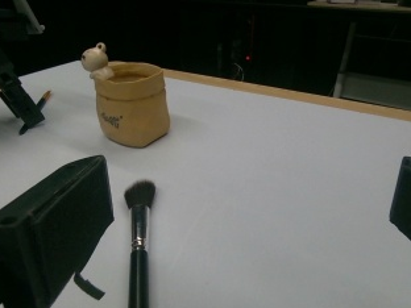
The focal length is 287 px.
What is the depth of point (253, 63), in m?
1.91
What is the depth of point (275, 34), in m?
1.69
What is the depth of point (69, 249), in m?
0.07
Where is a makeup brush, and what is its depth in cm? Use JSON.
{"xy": [138, 250], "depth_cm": 19.3}
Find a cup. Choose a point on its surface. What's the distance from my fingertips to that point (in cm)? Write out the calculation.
Where the fingertips would meet: at (249, 179), depth ~ 11.2 cm
Cup: at (132, 106), depth ~ 29.8 cm
Ahead = object depth - fingertip depth = 29.8 - 11.2 = 18.6 cm
Right of the fingertips ~ -10.7 cm
Down from the fingertips ~ -6.4 cm
Total distance = sqrt(ahead**2 + right**2 + down**2) = sqrt(18.6**2 + (-10.7)**2 + (-6.4)**2) = 22.4 cm
